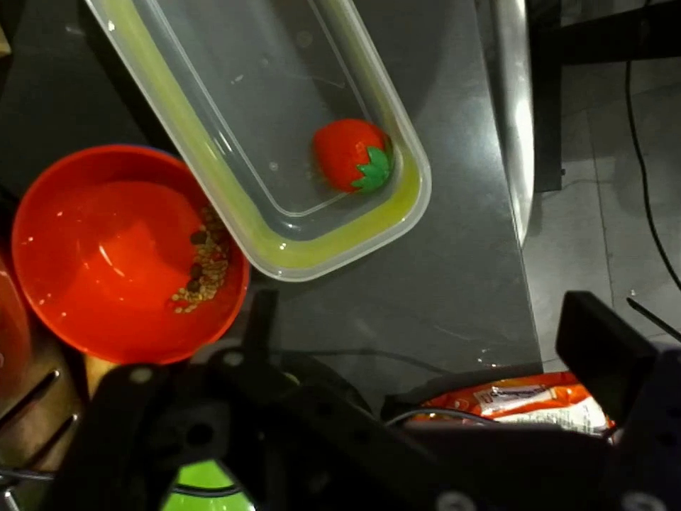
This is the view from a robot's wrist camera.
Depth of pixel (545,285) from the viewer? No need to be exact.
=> 1288 mm.
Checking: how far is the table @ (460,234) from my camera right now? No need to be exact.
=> 362 mm from the camera.
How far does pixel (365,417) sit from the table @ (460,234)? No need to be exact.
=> About 286 mm, straight-line.
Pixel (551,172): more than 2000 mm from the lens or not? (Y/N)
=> N.
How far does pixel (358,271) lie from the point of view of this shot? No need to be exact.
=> 372 mm or so.
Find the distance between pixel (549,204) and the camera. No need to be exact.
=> Around 1229 mm.
